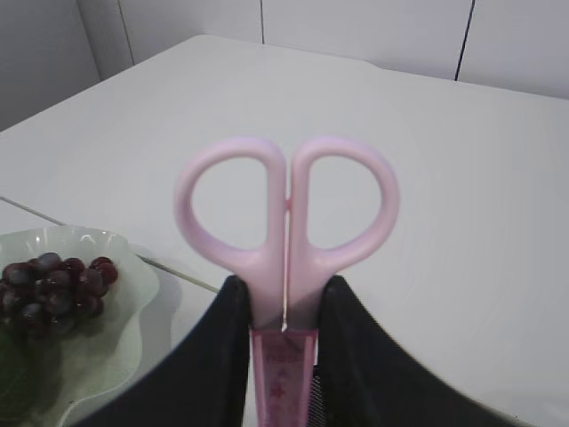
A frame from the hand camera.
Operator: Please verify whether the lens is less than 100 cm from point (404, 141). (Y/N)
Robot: Y
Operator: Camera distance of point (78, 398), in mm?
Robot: Around 334 mm
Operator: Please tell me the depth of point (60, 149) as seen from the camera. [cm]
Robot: Around 62.9 cm
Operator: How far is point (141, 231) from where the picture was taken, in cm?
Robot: Around 48.0 cm
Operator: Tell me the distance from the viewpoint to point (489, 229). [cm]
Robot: Around 45.7 cm
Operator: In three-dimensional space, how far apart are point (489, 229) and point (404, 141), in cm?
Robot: Around 18.4 cm
